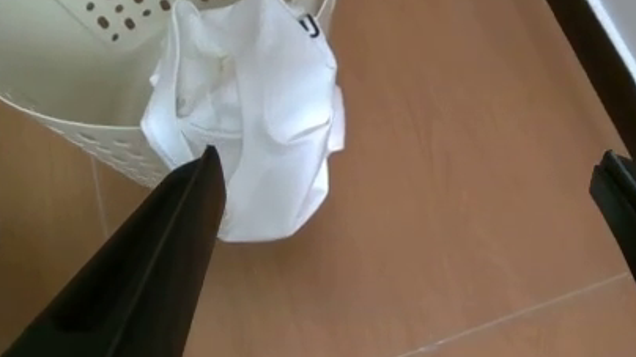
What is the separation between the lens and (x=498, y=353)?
0.69m

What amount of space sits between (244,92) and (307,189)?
0.351 feet

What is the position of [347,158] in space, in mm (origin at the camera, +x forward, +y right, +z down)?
(812, 48, -32)

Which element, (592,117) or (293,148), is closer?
(293,148)

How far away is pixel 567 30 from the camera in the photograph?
869 millimetres

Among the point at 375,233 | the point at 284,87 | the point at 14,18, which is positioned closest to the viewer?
the point at 284,87

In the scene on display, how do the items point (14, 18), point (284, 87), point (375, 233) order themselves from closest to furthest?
point (284, 87), point (14, 18), point (375, 233)

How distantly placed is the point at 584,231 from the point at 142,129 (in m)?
0.64

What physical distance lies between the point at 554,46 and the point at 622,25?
127mm

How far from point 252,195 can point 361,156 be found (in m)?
0.35

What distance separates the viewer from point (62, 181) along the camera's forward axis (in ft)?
2.73

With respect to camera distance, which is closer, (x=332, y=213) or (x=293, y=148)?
(x=293, y=148)

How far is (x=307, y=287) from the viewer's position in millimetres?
748

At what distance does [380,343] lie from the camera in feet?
2.33

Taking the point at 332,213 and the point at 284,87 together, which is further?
the point at 332,213

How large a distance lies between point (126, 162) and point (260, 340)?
304mm

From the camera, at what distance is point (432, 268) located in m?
0.74

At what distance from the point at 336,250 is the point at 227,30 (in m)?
0.37

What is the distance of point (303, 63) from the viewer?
46.3 cm

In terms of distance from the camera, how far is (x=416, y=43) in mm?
884

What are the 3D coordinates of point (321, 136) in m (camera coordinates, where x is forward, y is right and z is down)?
(0.480, 0.005, -0.039)

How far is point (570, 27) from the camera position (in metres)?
0.86

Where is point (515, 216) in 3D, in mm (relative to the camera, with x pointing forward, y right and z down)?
(765, 305, 58)
